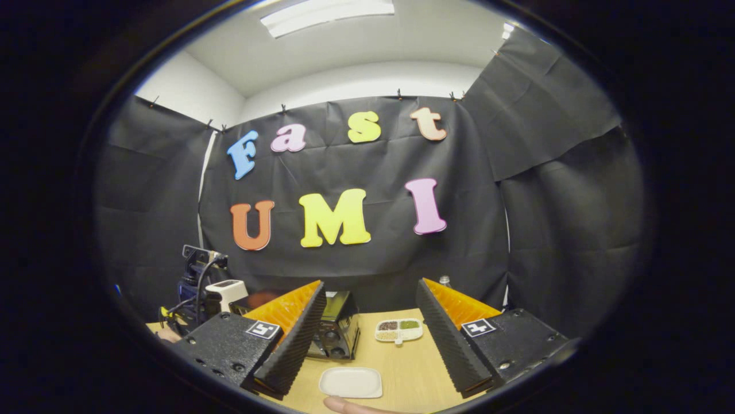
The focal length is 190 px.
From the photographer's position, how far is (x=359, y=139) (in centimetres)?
99.1

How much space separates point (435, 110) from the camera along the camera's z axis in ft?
3.333

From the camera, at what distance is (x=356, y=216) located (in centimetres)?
89.7

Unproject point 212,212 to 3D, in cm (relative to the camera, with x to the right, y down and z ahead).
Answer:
(-101.6, 1.2, 88.1)

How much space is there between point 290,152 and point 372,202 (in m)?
0.602

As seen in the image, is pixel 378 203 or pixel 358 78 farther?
pixel 358 78

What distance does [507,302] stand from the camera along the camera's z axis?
0.690m

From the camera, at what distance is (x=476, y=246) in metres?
0.797

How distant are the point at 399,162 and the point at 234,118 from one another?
2361mm

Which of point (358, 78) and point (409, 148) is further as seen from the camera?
point (358, 78)

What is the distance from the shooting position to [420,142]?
95.8 cm

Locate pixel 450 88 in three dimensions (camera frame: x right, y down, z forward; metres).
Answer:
(0.896, -1.517, 1.431)

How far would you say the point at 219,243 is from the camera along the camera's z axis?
0.852m

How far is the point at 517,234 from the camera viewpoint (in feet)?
2.226

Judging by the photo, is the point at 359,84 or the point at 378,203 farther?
the point at 359,84

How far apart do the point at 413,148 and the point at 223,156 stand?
4.281ft

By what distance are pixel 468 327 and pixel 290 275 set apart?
3.042 feet
